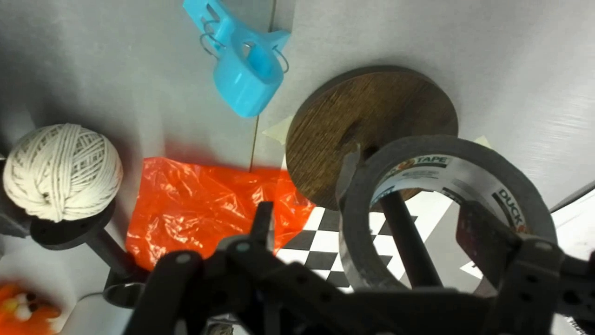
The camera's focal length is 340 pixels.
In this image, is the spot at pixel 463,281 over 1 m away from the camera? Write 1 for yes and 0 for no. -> 0
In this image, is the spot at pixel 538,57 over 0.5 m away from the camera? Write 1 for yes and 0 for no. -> 0
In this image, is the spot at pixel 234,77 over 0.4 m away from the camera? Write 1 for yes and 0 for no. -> 0
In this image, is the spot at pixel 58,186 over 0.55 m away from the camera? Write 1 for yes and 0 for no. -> 0
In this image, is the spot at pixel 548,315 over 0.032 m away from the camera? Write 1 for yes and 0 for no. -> 1
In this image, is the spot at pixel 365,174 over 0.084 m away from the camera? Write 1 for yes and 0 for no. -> 1
